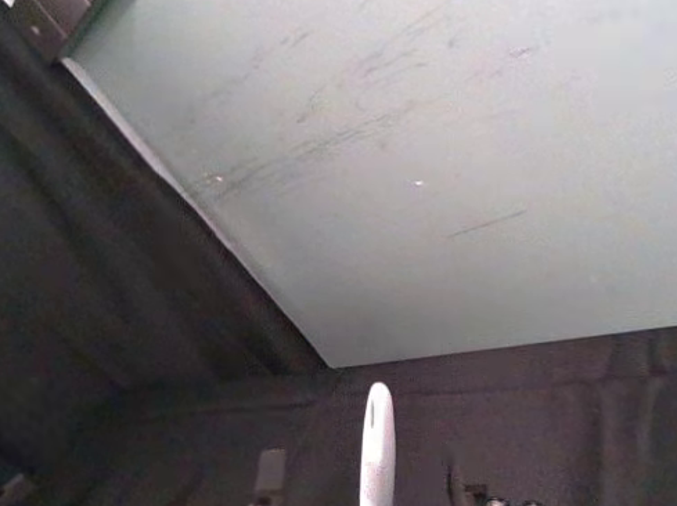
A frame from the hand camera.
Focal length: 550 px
Input: Determine the distance from pixel (x=402, y=371) to pixel (x=575, y=320). [centimeters] Roughly is fine. Number only.
Output: 41
Input: How far away from the viewer does pixel (x=402, y=371) sit (centimeters)? Roughly is fine. Number only.
Output: 48
Input: please estimate depth for pixel (x=0, y=274)
[centimeters] Roughly is fine. Number only.
Output: 86
Input: What is the Euclidean distance between pixel (x=578, y=85) and pixel (x=0, y=274) (centimeters)? Roughly is fine. Number only.
Output: 87
Input: What's the length of the vector from pixel (x=507, y=138) to pixel (x=92, y=165) (centimeters)? Roughly is fine. Number only.
Output: 66
Input: So is pixel (x=507, y=138) further from the camera than 34 centimetres, would you say?
Output: yep
Input: Camera-to-pixel (x=373, y=304) range (centimeters)? Roughly is fine. Number only.
Output: 95
Input: What's the camera's distance to pixel (x=575, y=320) (centimeters)? Roughly is fine. Number only.
Output: 78
